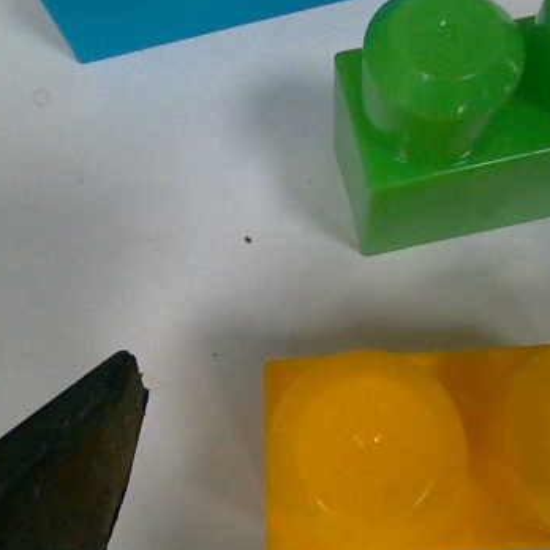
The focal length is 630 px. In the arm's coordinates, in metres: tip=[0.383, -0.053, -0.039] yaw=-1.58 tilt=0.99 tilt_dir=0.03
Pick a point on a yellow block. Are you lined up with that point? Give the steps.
Yellow block: pixel (479, 455)
Spot straight below the gripper: (399, 374)
Gap right in the picture ≈ 0.011 m
Gap up in the picture ≈ -0.014 m
Picture right, in the arm's axes = (cos(yaw), sin(yaw)) = (cos(-1.58), sin(-1.58)) = (-0.009, -1.000)
Picture up, in the arm's axes = (-sin(yaw), cos(yaw)) = (1.000, -0.009)
Move = gap right × picture right + gap up × picture up = 0.011 × (-0.009, -1.000) + (-0.014) × (1.000, -0.009) = (-0.014, -0.011) m
Target = tip + move = (0.383, -0.053) + (-0.014, -0.011) = (0.369, -0.064) m
Length of the move = √((-0.014)² + (-0.011)²) = 0.018 m
Lined up (within 0.02 m)? 0.018 < 0.02, so yes
